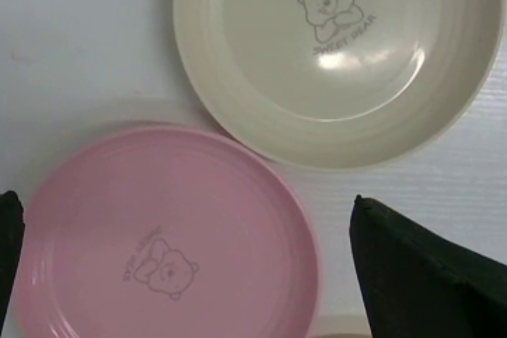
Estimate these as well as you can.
**Question:** What's the lateral misalignment of the cream plate at (342, 0) relative to the jaws?
**Answer:** right: 0.09 m

**Question:** How far am I from the pink plate at (165, 275), measured at the fingertips?
**Answer:** 0.23 m

